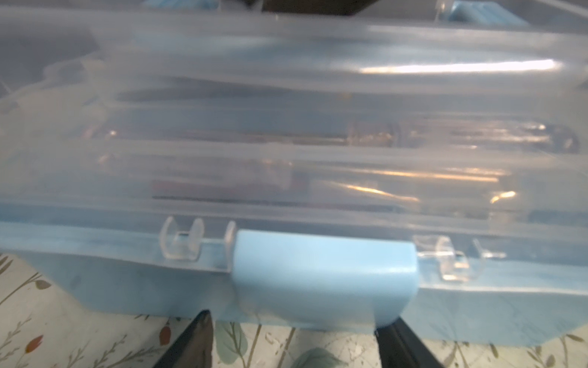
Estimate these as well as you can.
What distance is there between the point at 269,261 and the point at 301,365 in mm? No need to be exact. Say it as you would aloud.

Eighty-three millimetres

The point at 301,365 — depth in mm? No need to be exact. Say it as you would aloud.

One hundred twenty millimetres

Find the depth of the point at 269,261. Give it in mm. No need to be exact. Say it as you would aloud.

Sixty-six millimetres

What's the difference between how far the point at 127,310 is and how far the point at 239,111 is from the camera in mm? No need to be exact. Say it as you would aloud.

Fifty-nine millimetres

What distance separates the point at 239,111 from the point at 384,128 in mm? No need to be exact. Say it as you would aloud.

Forty-one millimetres

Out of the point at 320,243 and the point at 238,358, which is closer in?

The point at 320,243

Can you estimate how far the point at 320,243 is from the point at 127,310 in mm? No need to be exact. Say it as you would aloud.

One hundred twenty millimetres

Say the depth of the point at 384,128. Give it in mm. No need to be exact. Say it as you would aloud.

Sixty-nine millimetres

